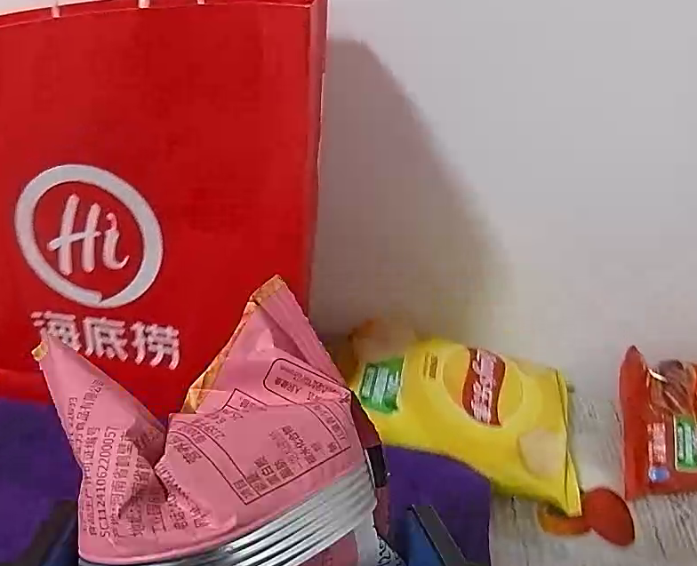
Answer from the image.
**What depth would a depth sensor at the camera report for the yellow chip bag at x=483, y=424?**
Approx. 34.3 centimeters

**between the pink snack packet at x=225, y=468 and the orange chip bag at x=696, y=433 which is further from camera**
The orange chip bag

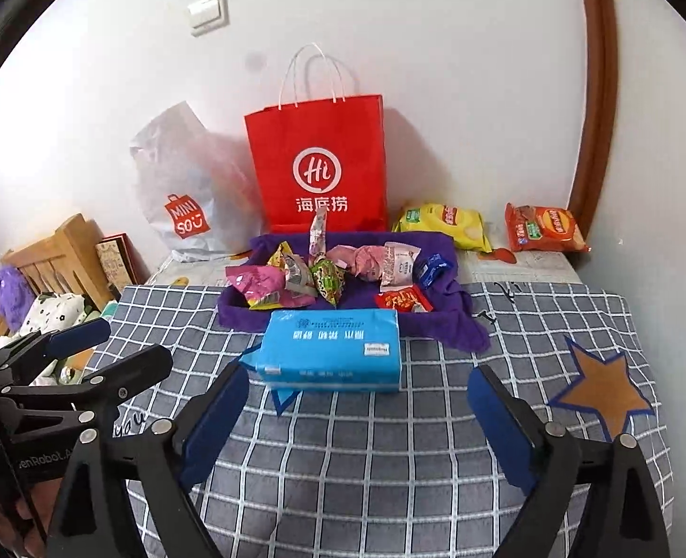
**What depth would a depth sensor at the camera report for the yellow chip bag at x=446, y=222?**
Approx. 52.4 centimeters

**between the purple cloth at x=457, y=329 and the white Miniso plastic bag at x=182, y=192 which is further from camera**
The white Miniso plastic bag

